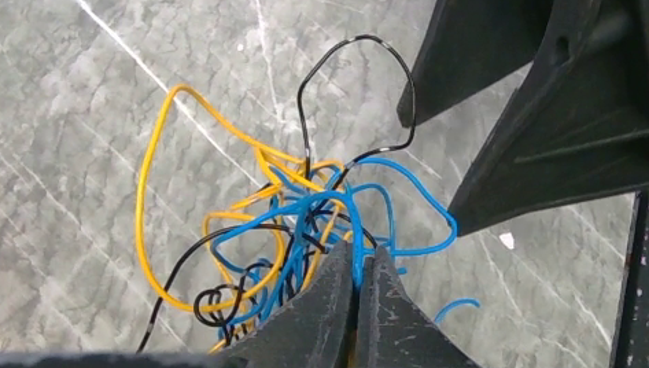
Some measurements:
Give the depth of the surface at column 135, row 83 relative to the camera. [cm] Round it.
31 cm
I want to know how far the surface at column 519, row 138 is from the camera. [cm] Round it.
19 cm
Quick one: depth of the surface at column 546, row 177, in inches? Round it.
8 in
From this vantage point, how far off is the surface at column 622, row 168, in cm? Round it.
20 cm
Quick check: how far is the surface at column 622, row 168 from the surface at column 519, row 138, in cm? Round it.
4 cm
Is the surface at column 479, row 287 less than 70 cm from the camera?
yes
